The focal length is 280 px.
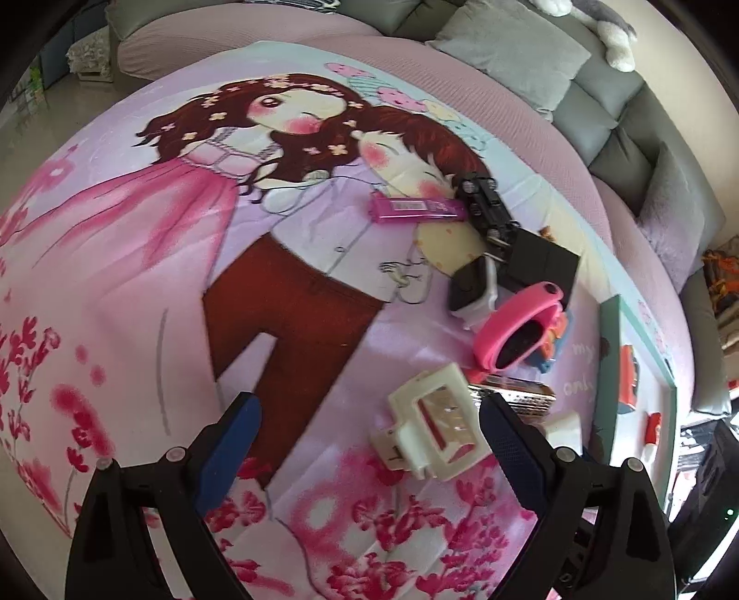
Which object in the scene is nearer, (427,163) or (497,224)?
(497,224)

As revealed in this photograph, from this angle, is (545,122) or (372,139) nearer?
(372,139)

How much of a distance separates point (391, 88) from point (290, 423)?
0.367 m

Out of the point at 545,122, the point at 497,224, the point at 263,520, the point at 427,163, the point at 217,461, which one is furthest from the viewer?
the point at 545,122

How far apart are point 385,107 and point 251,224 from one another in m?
0.203

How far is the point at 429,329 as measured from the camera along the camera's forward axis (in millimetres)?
166

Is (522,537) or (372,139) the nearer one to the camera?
(522,537)

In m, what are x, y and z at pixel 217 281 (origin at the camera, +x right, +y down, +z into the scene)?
(-0.078, -0.019, 0.131)

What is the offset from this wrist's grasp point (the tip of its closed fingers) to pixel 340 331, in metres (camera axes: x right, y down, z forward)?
(-0.014, -0.028, 0.016)

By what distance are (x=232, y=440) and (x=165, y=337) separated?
6.8 centimetres

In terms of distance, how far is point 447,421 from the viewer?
0.126 meters

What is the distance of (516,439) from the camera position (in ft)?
0.260

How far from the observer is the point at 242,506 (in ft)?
0.322

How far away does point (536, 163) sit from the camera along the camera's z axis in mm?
352

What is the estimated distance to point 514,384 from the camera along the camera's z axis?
0.512 ft

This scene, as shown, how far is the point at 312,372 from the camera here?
135 mm

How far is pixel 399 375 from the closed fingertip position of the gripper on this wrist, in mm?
25

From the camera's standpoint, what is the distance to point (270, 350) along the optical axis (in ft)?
0.430

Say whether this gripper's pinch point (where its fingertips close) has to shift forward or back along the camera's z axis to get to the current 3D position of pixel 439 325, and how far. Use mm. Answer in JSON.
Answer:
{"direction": "forward", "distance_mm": 39}

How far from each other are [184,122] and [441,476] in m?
0.304

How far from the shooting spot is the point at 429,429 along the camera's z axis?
12.0 centimetres

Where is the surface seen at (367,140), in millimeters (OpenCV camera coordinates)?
(-1, -149, 205)

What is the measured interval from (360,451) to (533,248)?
0.158 m

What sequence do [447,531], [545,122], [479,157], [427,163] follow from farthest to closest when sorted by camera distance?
[545,122] > [479,157] > [427,163] > [447,531]

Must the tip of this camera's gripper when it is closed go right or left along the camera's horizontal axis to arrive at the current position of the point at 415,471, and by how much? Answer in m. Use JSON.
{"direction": "right", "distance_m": 0.021}

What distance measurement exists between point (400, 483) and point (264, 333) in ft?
0.337

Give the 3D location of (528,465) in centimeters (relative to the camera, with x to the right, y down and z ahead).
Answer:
(4.9, 4.5, 6.9)
